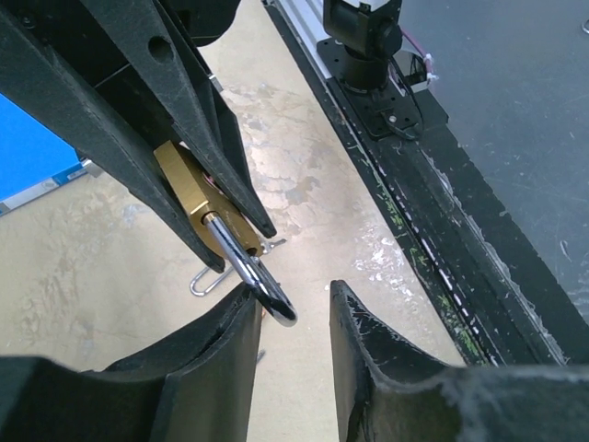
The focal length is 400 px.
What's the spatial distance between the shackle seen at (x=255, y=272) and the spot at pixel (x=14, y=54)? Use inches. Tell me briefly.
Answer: About 4.1 inches apart.
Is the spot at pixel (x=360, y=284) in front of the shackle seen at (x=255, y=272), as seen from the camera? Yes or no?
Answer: No
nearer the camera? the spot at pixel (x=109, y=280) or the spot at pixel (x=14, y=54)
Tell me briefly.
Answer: The spot at pixel (x=14, y=54), it seems.
